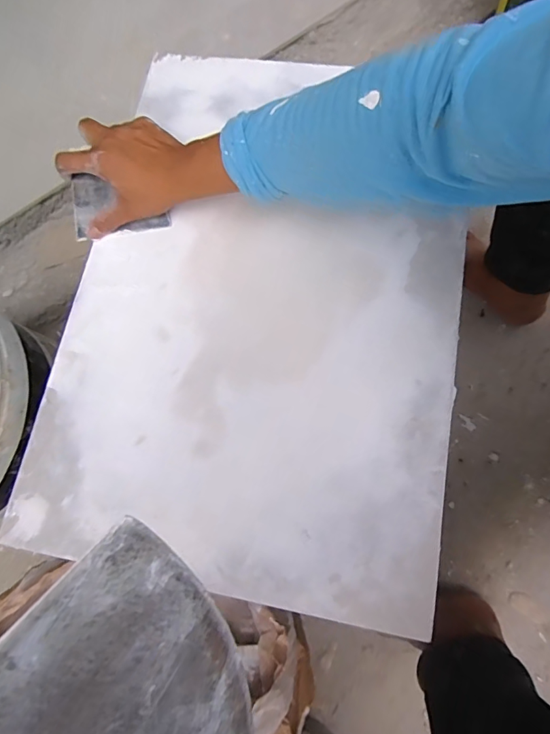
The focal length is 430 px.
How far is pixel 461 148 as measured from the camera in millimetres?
266

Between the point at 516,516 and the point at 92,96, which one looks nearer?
the point at 516,516

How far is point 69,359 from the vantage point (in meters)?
0.474

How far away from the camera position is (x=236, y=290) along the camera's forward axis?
446mm

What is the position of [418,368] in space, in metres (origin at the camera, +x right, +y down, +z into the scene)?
(0.143, 0.001, 0.414)

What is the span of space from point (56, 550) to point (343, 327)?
35.1cm

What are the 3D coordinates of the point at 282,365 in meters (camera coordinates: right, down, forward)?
(0.009, -0.002, 0.424)

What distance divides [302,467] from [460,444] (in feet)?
1.371

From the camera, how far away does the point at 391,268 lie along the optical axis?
43.6 centimetres

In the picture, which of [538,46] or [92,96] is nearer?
[538,46]

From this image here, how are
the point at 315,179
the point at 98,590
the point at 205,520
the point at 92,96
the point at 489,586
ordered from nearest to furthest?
the point at 98,590, the point at 315,179, the point at 205,520, the point at 489,586, the point at 92,96

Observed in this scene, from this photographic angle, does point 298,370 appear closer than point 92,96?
Yes

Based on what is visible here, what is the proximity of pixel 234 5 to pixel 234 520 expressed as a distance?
0.891m

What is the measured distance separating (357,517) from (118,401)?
0.267m

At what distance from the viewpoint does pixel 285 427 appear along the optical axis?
419 mm

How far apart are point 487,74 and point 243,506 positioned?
1.249 ft

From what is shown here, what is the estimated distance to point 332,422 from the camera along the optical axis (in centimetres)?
41.5

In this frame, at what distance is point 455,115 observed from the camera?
256mm

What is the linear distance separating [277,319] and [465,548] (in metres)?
0.511

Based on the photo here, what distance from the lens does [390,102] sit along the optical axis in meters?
0.283

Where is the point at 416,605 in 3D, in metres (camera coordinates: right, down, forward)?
(0.124, 0.206, 0.377)

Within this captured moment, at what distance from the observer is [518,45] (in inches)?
8.63

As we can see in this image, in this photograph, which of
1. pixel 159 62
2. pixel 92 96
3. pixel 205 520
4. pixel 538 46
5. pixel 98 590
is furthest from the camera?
pixel 92 96
